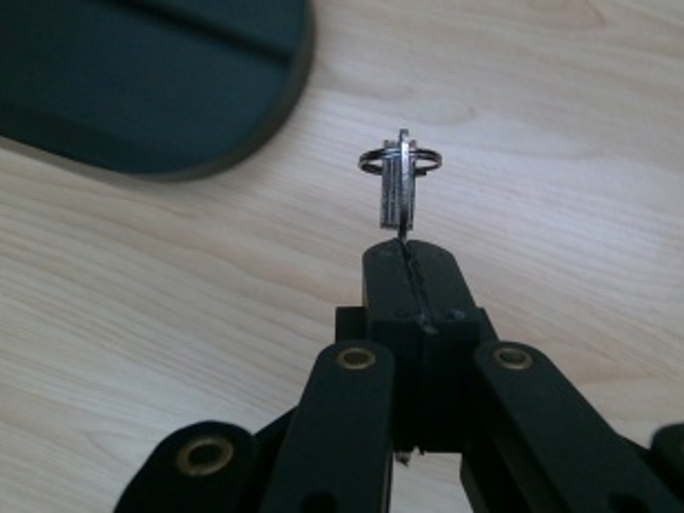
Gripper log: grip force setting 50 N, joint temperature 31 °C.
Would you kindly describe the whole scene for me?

A black gripper reaches in from the bottom of the view, with its jaws closed around a small metal item that has a ring. Below is a pale surface with a wood grain look. A dark object with a rounded corner sits at the upper left.

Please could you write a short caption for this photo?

A black gripper holds a small metal item with a ring above a pale wood-grain surface.

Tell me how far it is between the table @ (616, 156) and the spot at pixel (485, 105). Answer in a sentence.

The real-world distance between the table @ (616, 156) and the spot at pixel (485, 105) is approximately 6.8 cm.

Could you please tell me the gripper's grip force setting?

50 N

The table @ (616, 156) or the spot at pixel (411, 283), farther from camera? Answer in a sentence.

Between the table @ (616, 156) and the spot at pixel (411, 283), the greater distance from the camera belongs to the table @ (616, 156).

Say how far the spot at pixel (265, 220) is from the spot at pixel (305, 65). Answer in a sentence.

Measured point to point, the spot at pixel (265, 220) and the spot at pixel (305, 65) are 8.0 cm apart.

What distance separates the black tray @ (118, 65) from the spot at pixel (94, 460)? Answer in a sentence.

The black tray @ (118, 65) and the spot at pixel (94, 460) sit about 20.6 cm from each other.

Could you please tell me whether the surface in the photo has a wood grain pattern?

Yes, the surface shows a wood grain pattern.

